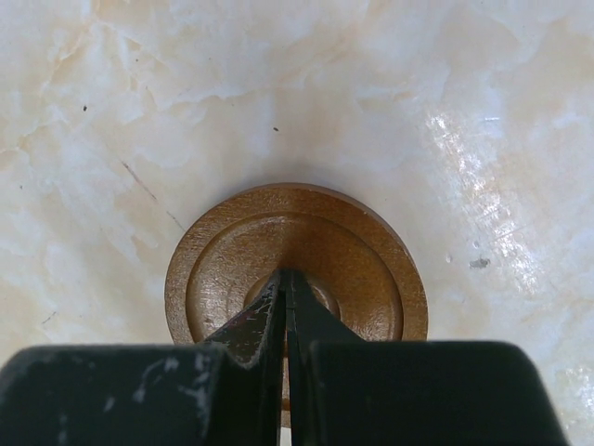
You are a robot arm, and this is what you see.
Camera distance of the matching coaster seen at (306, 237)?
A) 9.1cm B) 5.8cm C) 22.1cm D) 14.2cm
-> D)
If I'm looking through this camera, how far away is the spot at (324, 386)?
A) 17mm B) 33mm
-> B)
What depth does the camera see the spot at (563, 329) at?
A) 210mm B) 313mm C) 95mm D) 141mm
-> D)
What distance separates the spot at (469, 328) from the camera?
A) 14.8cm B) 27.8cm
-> A)
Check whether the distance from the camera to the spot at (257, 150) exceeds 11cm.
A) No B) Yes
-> B)
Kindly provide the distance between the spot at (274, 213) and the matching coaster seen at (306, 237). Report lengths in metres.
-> 0.016m.
